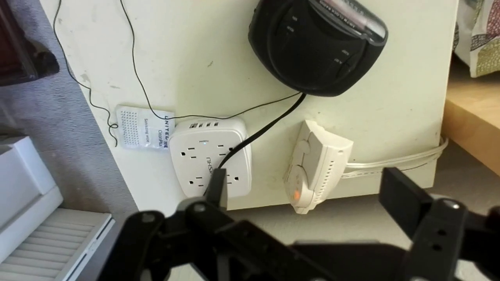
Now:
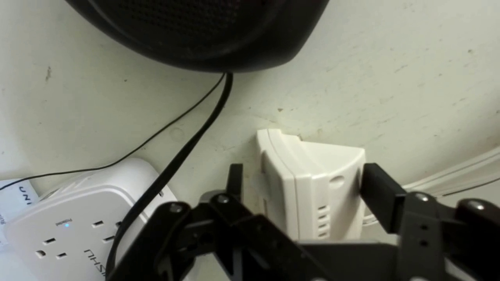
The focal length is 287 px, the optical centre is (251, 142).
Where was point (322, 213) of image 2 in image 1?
[331, 164]
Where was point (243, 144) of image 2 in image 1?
[294, 124]
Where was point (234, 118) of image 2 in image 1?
[295, 111]
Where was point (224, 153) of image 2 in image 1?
[283, 126]
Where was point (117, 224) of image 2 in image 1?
[230, 148]
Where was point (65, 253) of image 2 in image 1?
[195, 157]
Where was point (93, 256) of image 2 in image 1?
[209, 161]
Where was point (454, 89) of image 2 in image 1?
[400, 124]
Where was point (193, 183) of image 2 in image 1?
[261, 137]
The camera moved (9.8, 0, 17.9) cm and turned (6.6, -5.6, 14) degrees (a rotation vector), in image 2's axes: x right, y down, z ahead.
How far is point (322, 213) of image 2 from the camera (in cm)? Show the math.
Match in image 1: (331, 164)
Lens distortion: small
Corrected for the turn = (331, 164) rotated by (-6.6, 5.6, -14) degrees = (370, 174)
Parallax in x = 370 − 322 = 48 px
Pixels from centre = 370 − 251 = 119 px
Depth = (focal length × move right − pixels from centre × move ahead) / parallax = (287 × 9.8 − 119 × 17.9) / 48 = (2812.6 − 2130.1) / 48 = 682.5 / 48 = 14.2 cm
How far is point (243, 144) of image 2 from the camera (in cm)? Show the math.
Match in image 1: (294, 124)
Lens distortion: small
Corrected for the turn = (294, 124) rotated by (-6.6, 5.6, -14) degrees = (321, 143)
Parallax in x = 321 − 243 = 78 px
Pixels from centre = 321 − 251 = 70 px
Depth = (focal length × move right − pixels from centre × move ahead) / parallax = (287 × 9.8 − 70 × 17.9) / 78 = (2812.6 − 1253) / 78 = 1559.6 / 78 = 20.0 cm
